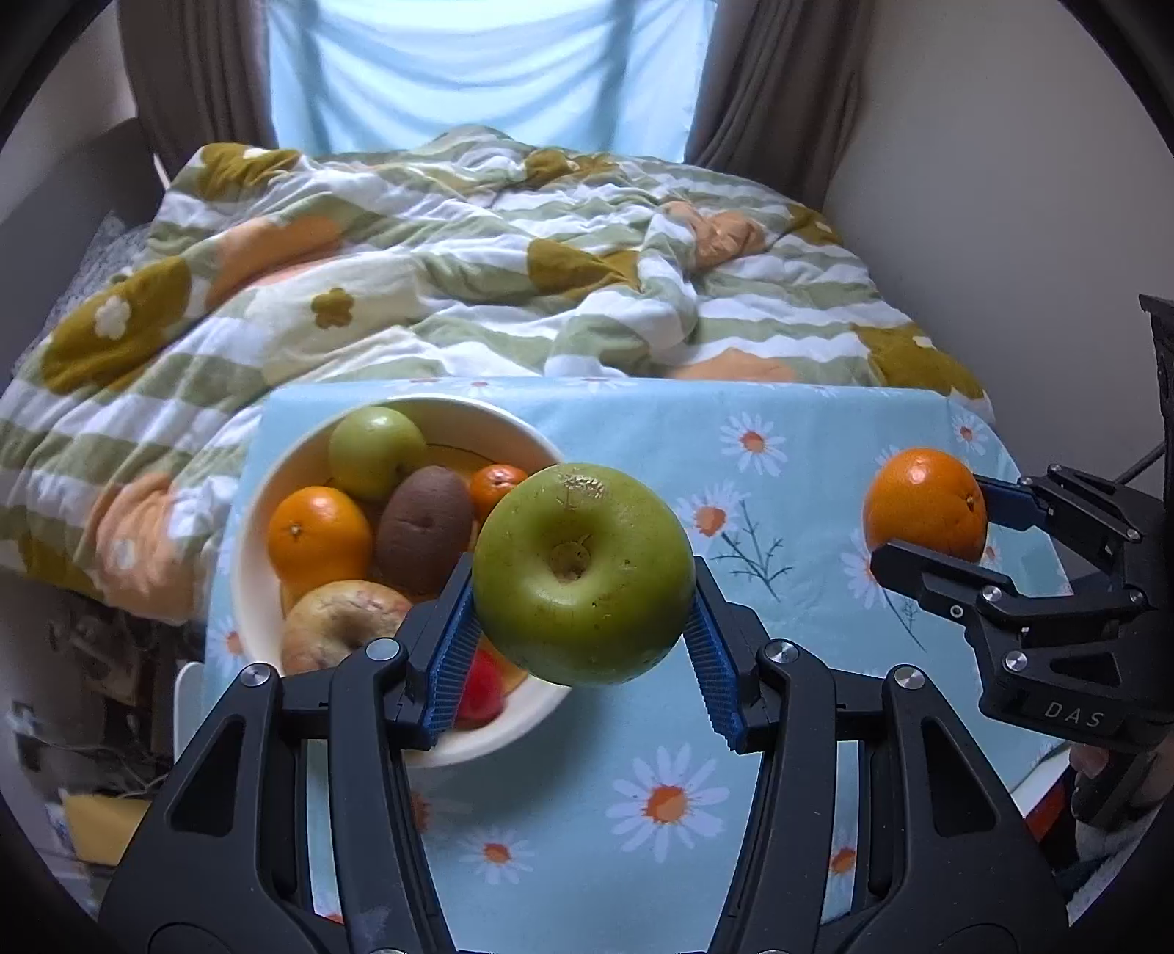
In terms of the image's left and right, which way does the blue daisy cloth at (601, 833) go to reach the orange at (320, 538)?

Left

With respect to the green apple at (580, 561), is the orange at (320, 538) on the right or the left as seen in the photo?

Left

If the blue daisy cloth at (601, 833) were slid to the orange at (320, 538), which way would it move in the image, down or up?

Up

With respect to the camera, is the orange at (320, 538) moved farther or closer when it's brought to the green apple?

Closer

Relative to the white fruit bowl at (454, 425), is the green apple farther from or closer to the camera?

Closer

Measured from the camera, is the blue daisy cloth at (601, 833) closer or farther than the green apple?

Farther

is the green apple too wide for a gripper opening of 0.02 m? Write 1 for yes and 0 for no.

1

